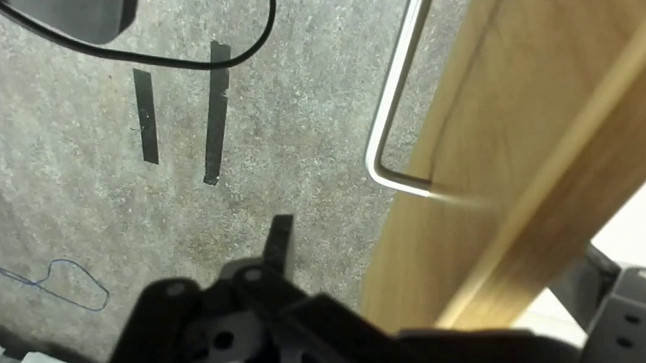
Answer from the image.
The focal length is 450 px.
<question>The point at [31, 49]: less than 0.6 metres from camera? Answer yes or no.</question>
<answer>no</answer>
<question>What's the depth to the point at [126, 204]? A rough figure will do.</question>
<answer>approx. 1.5 metres</answer>
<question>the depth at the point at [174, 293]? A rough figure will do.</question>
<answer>approx. 0.1 metres</answer>
